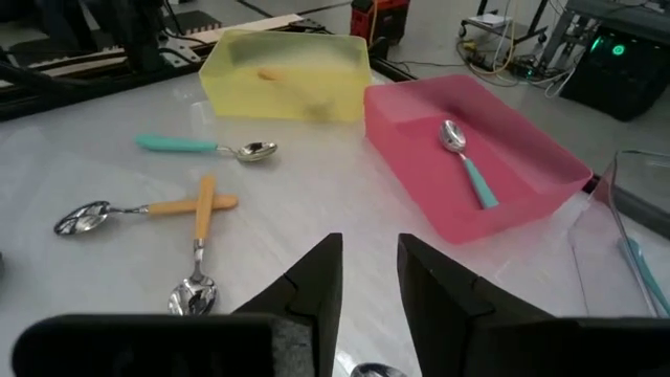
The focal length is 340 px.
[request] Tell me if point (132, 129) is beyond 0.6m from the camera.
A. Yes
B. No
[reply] B. No
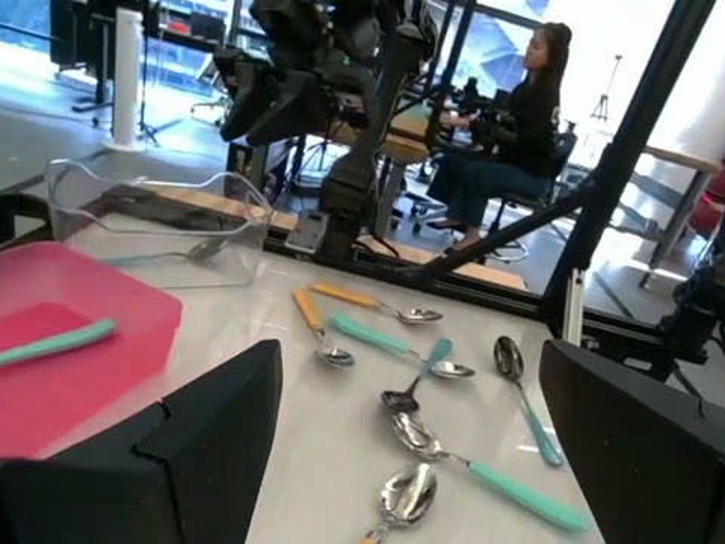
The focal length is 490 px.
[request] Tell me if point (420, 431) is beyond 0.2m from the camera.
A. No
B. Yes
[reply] B. Yes
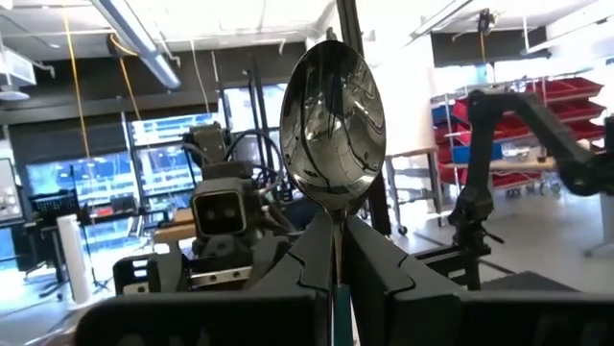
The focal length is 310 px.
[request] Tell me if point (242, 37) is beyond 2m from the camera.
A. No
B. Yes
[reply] B. Yes
